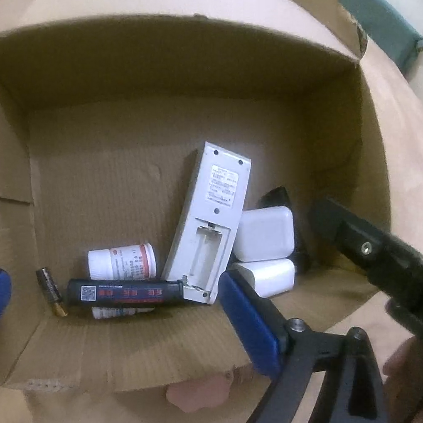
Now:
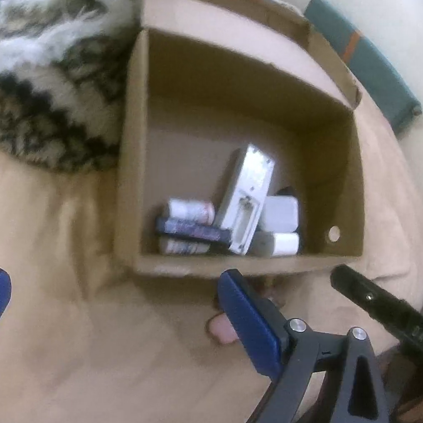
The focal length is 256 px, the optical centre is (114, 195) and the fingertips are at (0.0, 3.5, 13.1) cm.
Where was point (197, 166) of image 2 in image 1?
[133, 190]
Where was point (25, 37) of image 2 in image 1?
out of view
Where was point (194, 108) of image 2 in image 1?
[119, 107]
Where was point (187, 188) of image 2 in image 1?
[119, 227]
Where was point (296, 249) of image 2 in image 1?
[292, 283]
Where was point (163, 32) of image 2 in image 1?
out of view
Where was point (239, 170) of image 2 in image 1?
[193, 186]
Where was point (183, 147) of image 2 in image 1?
[108, 168]
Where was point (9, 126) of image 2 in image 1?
out of view
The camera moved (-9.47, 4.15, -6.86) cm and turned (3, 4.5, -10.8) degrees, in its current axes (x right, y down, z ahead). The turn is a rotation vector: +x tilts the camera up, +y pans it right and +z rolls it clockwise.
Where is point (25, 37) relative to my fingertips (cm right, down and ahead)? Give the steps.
In image 1: out of view, so can't triangulate
Depth ≈ 23.4 cm
Right of the camera ≈ -9.9 cm
Down from the camera ≈ -17.6 cm
From the fingertips = (right, down, depth) - fingertips = (-9.9, -17.6, 23.4) - (0.0, 3.5, 13.1) = (-9.9, -21.1, 10.3) cm
Between the fingers? no
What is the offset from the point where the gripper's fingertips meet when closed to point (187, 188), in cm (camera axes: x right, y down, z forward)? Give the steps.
In image 1: (119, 227)
Lens distortion: small
With the camera's turn undone = (119, 227) rotated by (-3, -4.5, 10.8) degrees = (92, 239)
Shift in x = 92 - 187 = -95 px
Pixels from centre = 92 - 114 = -22 px
Depth = (focal length * move right - pixels from centre * move ahead) / shift = (256 * (-9.47) - (-22) * (-6.86)) / (-95) = (-2424.32 - 150.92) / (-95) = -2575.24 / (-95) = 27.1 cm
Right of the camera ≈ 7.9 cm
Down from the camera ≈ -0.8 cm
From the fingertips = (right, down, depth) - fingertips = (7.9, -0.8, 27.1) - (0.0, 3.5, 13.1) = (7.9, -4.3, 14.0) cm
Between the fingers? no
